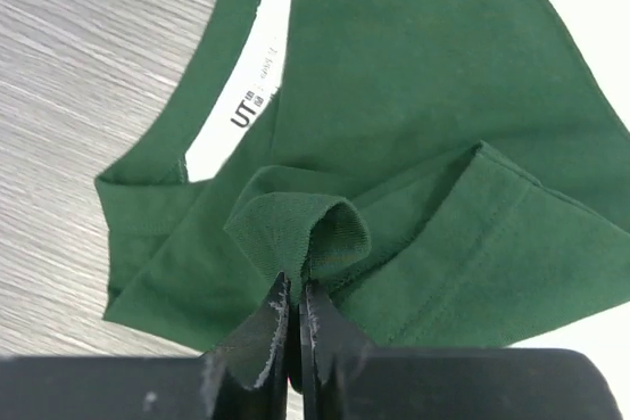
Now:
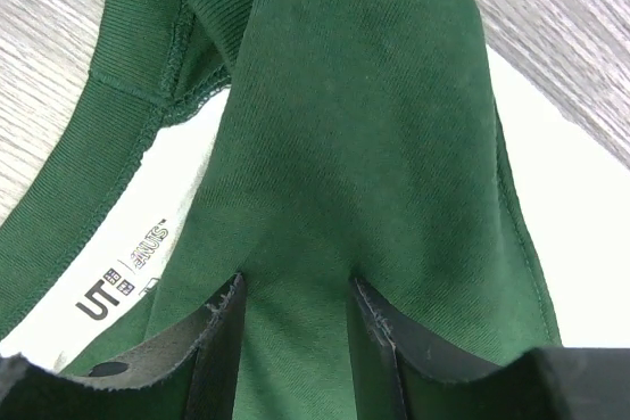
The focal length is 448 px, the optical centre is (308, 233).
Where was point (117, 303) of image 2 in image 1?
[254, 112]
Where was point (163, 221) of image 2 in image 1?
[273, 46]
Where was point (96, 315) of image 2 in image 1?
[242, 125]
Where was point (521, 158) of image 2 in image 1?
out of view
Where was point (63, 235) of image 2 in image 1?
[218, 68]
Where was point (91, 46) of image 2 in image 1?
out of view
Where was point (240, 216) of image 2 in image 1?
[317, 24]
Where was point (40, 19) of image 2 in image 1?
out of view
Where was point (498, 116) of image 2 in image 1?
out of view
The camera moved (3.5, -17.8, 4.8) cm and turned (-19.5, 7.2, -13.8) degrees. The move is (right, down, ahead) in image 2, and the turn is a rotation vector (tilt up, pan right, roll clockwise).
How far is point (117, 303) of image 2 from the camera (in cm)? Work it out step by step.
In image 1: (254, 112)
Lens distortion: small
Without the rotation = (254, 112) rotated by (19.5, -7.2, 13.8) degrees = (239, -100)
Parallax in y = -100 - 303 = -403 px
Pixels from centre = -100 - 233 = -333 px
Depth = (focal length × move down - pixels from centre × move ahead) / parallax = (448 × (-17.8) - (-333) × 4.8) / (-403) = (-7974.4 - (-1598.4)) / (-403) = -6376 / (-403) = 15.8 cm
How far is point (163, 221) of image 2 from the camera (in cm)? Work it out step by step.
In image 1: (273, 46)
Lens distortion: small
Without the rotation = (273, 46) rotated by (19.5, -7.2, 13.8) degrees = (279, -188)
Parallax in y = -188 - 221 = -409 px
Pixels from centre = -188 - 233 = -421 px
Depth = (focal length × move down - pixels from centre × move ahead) / parallax = (448 × (-17.8) - (-421) × 4.8) / (-409) = (-7974.4 - (-2020.8)) / (-409) = -5953.6 / (-409) = 14.6 cm
